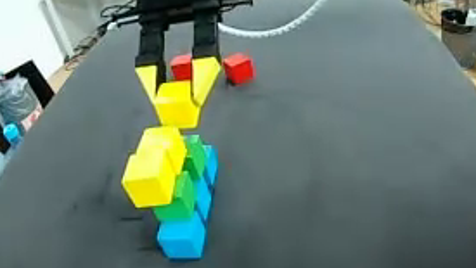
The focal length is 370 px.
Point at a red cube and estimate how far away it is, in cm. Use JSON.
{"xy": [239, 66], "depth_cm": 48.6}
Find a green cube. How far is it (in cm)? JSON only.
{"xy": [180, 206], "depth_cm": 29.0}
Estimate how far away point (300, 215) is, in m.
0.32
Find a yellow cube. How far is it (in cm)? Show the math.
Pixel: (177, 111)
Edges: (177, 82), (177, 127)
Apparent span = 127 - 82 = 45 px
Actual span: about 3.9 cm
Depth = focal length * actual span / apparent span = 370 * 3.9 / 45 = 32.1 cm
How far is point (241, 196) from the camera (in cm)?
35.2
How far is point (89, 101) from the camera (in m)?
0.57
